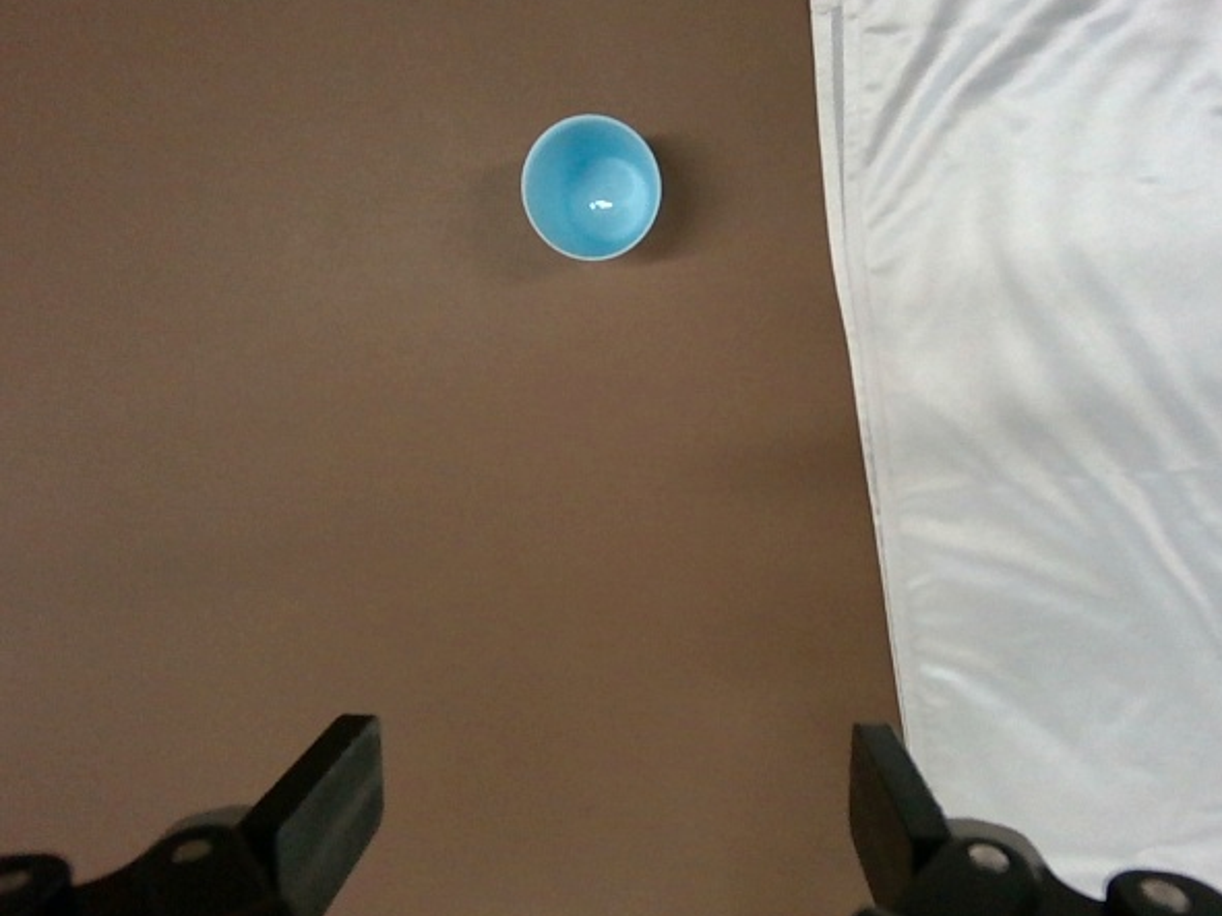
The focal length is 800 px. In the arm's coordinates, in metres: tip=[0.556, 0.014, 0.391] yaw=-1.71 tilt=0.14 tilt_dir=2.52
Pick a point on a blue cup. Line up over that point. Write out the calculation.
Blue cup: at (592, 189)
Spot straight below the gripper: (688, 429)
Gap right in the picture ≈ -0.059 m
Gap up in the picture ≈ 0.158 m
Picture right, in the arm's axes = (cos(yaw), sin(yaw)) = (cos(-1.71), sin(-1.71)) = (-0.139, -0.990)
Picture up, in the arm's axes = (-sin(yaw), cos(yaw)) = (0.990, -0.139)
Move = gap right × picture right + gap up × picture up = -0.059 × (-0.139, -0.990) + 0.158 × (0.990, -0.139) = (0.165, 0.036) m
New position = tip + move = (0.556, 0.014) + (0.165, 0.036) = (0.721, 0.050) m
Distance to move = √(0.165² + 0.036²) = 0.169 m
Lined up before moving (within 0.02 m)? 0.169 ≥ 0.02, so no
